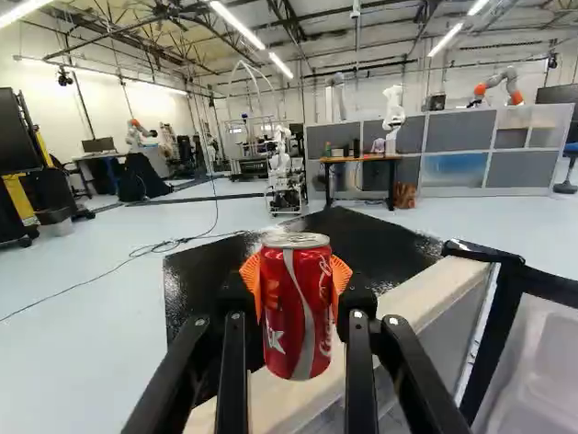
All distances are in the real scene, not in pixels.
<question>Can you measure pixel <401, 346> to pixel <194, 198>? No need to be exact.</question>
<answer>4.9 metres.</answer>
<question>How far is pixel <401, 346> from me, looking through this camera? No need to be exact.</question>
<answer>0.1 metres.</answer>
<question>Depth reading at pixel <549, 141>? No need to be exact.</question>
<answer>2.7 metres.</answer>
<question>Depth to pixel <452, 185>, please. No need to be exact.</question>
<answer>3.1 metres.</answer>
